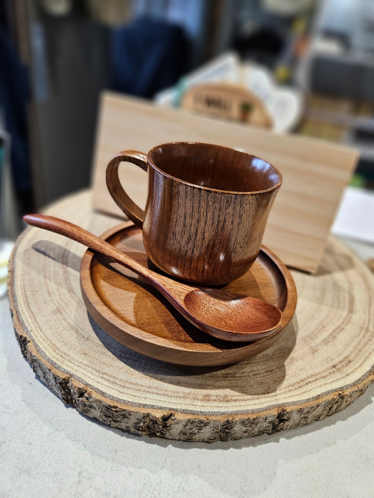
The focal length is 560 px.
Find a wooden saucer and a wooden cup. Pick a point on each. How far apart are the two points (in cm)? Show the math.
Wooden saucer: pixel (161, 318), depth ≈ 32.4 cm
Wooden cup: pixel (200, 207), depth ≈ 30.7 cm
Difference in the image plane ≈ 6.7 cm
Depth difference = 32.4 − 30.7 = 1.7 cm
Straight-line distance = √(difference in the image plane² + depth difference²) = √(6.7² + 1.7²) = 6.9 cm
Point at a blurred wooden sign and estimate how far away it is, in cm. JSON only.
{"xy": [284, 152], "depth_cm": 44.5}
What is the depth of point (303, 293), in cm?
41.5
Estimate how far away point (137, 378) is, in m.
0.320
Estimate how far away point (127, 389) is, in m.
0.314
